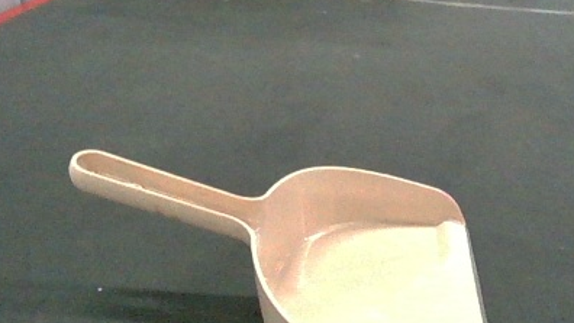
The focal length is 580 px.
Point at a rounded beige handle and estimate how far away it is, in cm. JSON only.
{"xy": [103, 174], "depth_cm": 38.3}
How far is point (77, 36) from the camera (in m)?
0.975
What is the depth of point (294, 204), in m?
0.458
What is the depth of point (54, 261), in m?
0.449
